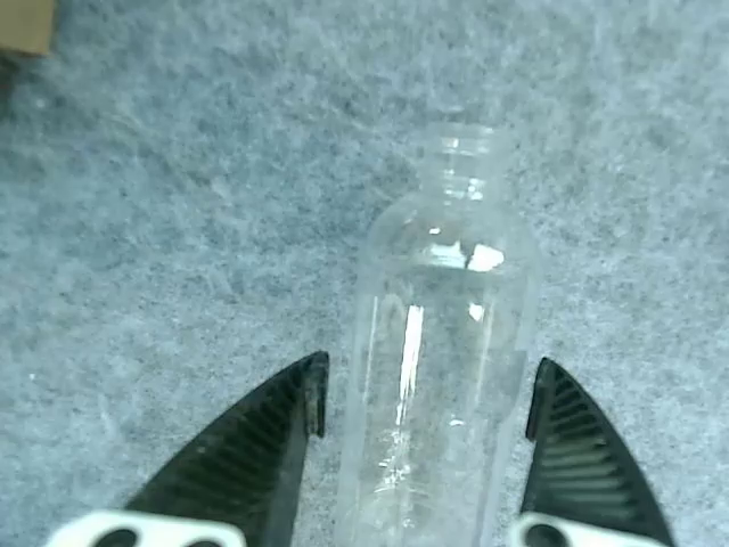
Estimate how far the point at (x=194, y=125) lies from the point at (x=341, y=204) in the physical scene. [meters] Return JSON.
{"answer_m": 0.039}
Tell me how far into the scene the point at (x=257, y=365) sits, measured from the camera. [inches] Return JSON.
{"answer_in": 5.6}
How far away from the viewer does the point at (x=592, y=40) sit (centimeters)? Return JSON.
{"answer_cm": 12.3}
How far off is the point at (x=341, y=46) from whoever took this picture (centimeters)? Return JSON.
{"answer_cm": 11.9}
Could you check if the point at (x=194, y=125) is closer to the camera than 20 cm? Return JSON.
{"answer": true}
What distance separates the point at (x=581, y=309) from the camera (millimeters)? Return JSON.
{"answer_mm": 143}
